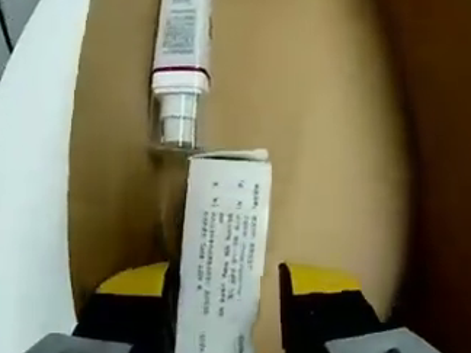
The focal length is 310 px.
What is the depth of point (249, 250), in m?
0.092
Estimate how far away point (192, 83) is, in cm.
14.4
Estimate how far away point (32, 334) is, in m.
0.141
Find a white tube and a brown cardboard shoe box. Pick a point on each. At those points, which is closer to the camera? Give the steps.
White tube: at (182, 45), depth ≈ 14.7 cm
Brown cardboard shoe box: at (375, 21), depth ≈ 17.3 cm
Compare the depths: 14.7 < 17.3
Closer: white tube
